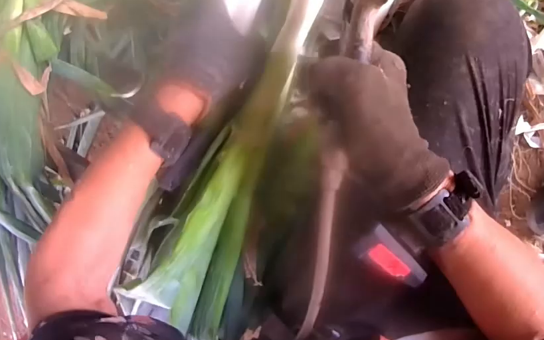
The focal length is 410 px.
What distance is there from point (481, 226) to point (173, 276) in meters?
0.26

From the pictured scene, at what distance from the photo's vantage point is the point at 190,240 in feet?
1.12

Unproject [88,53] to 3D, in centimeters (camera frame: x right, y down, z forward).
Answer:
(-25.7, -14.9, 50.5)

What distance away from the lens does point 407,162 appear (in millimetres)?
266

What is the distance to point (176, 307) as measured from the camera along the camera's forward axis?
364mm

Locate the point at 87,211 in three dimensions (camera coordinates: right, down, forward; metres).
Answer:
(-0.142, 0.035, 0.291)

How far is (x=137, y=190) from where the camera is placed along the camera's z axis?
0.33 meters

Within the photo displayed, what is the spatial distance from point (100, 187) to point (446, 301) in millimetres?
295

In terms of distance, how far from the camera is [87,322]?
0.24 meters

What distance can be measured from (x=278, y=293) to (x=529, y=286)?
242 mm

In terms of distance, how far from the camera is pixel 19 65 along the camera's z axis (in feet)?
1.37

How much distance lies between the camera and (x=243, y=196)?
386 millimetres

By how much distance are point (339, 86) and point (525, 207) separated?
60.7 cm

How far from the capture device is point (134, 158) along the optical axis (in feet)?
1.03

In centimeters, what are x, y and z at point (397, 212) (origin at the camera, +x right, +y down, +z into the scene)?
(8.9, 3.2, 28.3)

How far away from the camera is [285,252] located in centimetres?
42.1
